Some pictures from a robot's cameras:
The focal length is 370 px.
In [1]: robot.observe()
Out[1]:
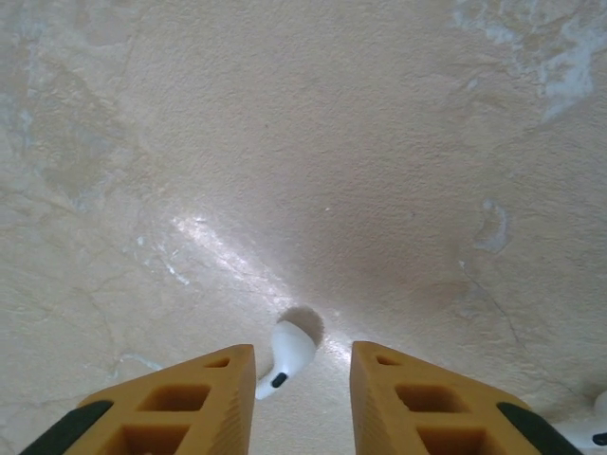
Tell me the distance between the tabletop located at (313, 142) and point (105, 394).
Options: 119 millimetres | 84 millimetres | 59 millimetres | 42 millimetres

84 millimetres

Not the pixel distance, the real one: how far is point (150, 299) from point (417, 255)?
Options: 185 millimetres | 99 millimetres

99 millimetres

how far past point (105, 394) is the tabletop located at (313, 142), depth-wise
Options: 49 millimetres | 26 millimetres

49 millimetres

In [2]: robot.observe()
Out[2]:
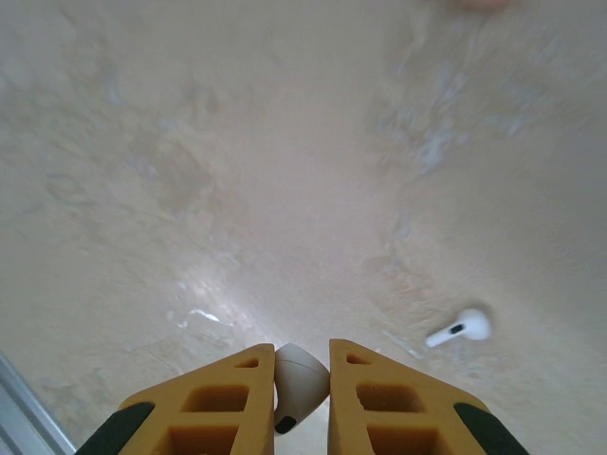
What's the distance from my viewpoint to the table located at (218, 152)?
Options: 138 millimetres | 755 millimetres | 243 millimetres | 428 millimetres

243 millimetres

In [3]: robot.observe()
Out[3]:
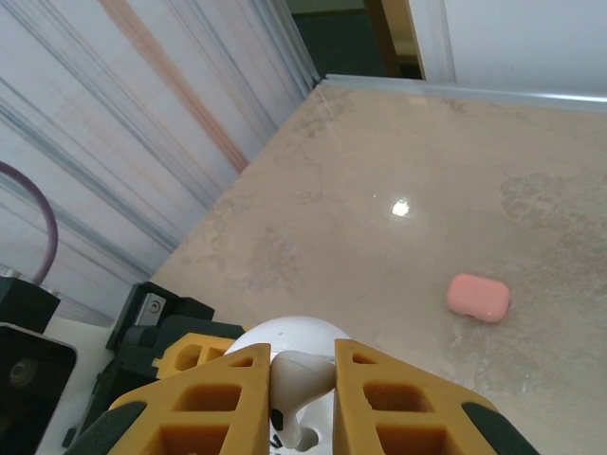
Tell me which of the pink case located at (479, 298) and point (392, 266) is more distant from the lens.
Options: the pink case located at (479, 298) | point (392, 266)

point (392, 266)

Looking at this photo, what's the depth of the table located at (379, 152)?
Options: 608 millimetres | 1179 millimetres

608 millimetres

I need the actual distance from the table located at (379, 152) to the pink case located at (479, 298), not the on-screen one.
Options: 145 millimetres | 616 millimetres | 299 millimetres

299 millimetres

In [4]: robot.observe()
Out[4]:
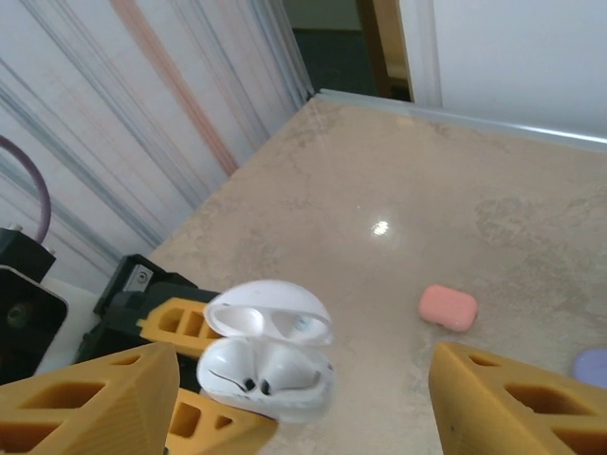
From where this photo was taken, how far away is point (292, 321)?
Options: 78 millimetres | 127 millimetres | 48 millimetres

127 millimetres

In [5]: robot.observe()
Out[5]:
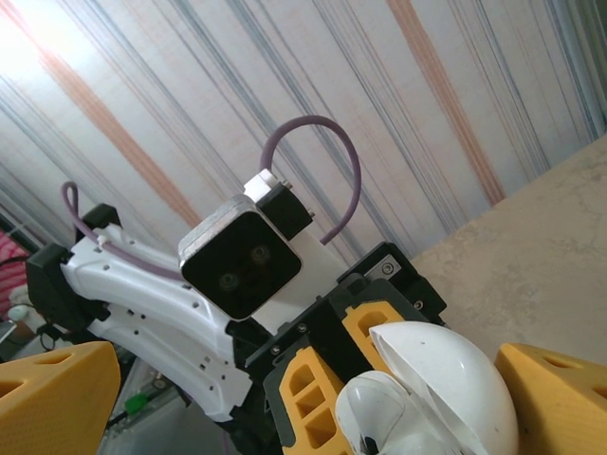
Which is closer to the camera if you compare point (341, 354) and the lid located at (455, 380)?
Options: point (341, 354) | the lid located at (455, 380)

the lid located at (455, 380)

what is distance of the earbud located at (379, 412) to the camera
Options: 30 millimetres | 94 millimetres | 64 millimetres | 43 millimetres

94 millimetres

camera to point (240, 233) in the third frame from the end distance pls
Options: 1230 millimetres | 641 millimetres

641 millimetres

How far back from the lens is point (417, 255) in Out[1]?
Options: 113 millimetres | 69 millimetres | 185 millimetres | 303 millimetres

113 millimetres

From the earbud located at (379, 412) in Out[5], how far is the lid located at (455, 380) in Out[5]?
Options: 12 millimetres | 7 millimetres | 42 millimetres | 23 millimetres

23 millimetres

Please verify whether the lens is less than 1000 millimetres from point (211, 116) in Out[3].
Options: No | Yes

Yes

